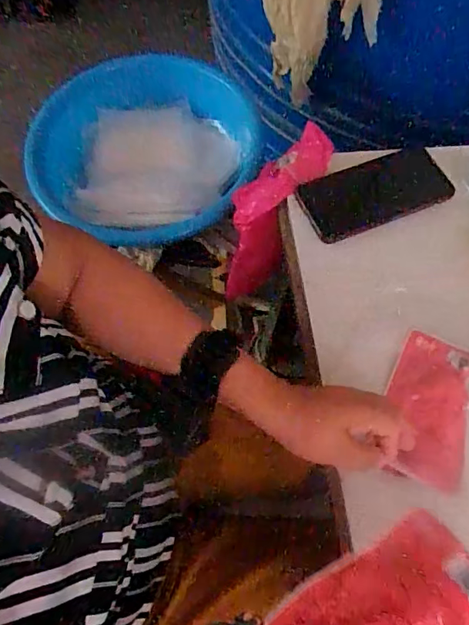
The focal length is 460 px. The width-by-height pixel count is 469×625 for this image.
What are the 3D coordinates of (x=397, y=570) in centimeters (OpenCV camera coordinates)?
(10.6, 16.8, 30.0)

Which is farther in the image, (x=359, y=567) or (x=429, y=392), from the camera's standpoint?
(x=429, y=392)

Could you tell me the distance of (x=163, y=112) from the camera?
2.470 ft

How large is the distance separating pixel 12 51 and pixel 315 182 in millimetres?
544

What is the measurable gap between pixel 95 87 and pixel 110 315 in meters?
0.551

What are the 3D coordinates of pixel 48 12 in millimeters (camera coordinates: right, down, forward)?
(-303, -489, 750)

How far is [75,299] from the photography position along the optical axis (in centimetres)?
34.5

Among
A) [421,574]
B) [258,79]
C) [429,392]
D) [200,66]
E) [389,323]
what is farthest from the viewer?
[258,79]

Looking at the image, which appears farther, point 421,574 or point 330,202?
point 330,202

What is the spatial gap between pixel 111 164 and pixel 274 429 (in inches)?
21.75

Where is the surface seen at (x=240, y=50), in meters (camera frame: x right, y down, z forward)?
(0.010, -0.464, 0.813)

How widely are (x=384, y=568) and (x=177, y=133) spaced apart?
66.9 centimetres

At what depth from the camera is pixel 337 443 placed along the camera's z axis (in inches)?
13.51

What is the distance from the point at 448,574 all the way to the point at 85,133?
2.418ft

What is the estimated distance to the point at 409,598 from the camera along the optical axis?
0.288m

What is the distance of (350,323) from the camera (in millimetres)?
451

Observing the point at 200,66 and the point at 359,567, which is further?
the point at 200,66

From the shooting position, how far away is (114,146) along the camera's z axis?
74.7cm

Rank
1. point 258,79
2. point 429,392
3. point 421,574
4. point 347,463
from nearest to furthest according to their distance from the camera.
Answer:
point 421,574 < point 347,463 < point 429,392 < point 258,79

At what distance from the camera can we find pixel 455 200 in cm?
49.9

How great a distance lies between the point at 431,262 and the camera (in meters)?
0.471

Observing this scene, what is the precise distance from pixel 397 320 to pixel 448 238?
113mm

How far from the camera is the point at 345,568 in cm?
30.7
